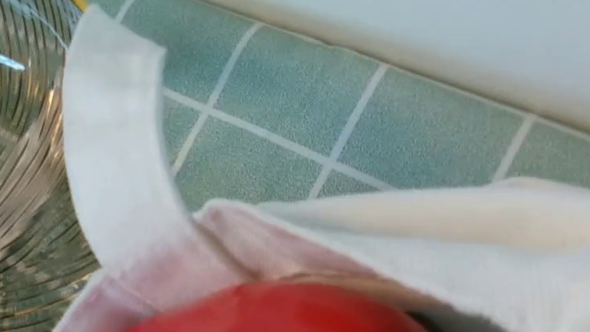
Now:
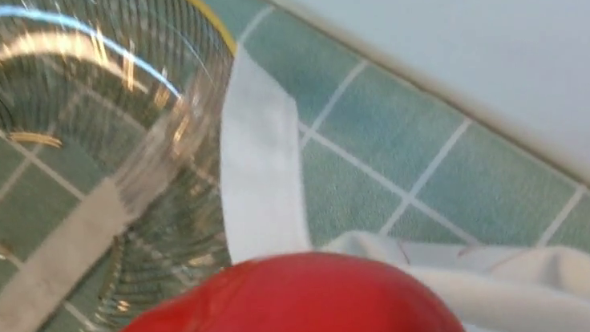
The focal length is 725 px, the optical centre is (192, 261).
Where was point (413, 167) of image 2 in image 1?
[329, 127]
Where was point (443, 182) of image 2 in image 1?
[366, 138]
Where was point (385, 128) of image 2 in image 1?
[289, 89]
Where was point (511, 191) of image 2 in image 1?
[448, 134]
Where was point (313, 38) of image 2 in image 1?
[194, 6]
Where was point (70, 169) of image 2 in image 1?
out of view
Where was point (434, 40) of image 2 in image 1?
out of view
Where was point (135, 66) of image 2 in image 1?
out of view
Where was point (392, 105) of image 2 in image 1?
[294, 62]
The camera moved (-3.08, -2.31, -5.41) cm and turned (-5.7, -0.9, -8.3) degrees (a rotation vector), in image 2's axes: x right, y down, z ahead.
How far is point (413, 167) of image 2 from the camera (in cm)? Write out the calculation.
In image 1: (329, 127)
Lens distortion: small
Without the rotation = (329, 127) rotated by (5.7, 0.9, 8.3) degrees = (368, 73)
Shift in y = 73 - 167 = -94 px
Pixels from centre = 73 - 261 = -188 px
Depth = (focal length * move down - pixels from centre * move ahead) / shift = (725 * (-2.31) - (-188) * (-5.41)) / (-94) = (-1674.75 - 1017.08) / (-94) = -2691.83 / (-94) = 28.6 cm
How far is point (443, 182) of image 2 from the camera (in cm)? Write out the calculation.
In image 1: (366, 138)
Lens distortion: small
Without the rotation = (366, 138) rotated by (5.7, 0.9, 8.3) degrees = (403, 90)
Shift in y = 90 - 182 = -92 px
Pixels from centre = 90 - 261 = -171 px
Depth = (focal length * move down - pixels from centre * move ahead) / shift = (725 * (-2.31) - (-171) * (-5.41)) / (-92) = (-1674.75 - 925.11) / (-92) = -2599.86 / (-92) = 28.3 cm
